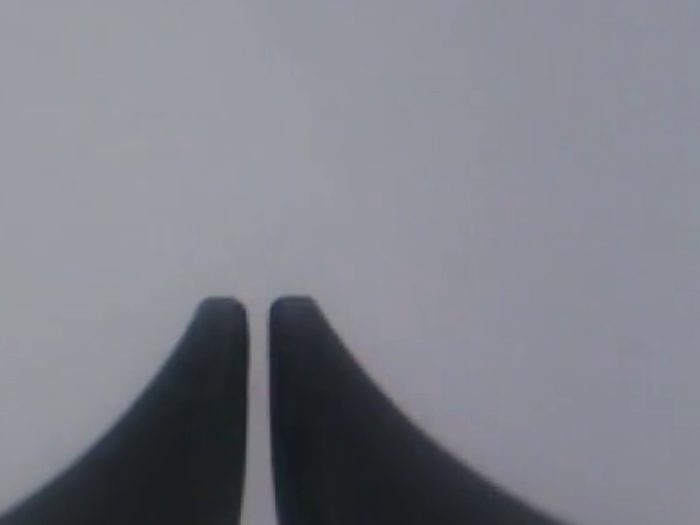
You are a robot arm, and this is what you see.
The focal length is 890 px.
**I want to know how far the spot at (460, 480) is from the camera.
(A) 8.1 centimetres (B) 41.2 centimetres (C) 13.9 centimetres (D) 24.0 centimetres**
A

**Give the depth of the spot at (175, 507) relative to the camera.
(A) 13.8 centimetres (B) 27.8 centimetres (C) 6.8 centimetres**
C

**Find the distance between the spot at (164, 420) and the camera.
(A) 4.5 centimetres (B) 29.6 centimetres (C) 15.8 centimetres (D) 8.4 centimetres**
D

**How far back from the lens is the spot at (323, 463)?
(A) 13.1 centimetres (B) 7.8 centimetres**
B

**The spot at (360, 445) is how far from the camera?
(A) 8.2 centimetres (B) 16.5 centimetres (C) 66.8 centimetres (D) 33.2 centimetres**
A

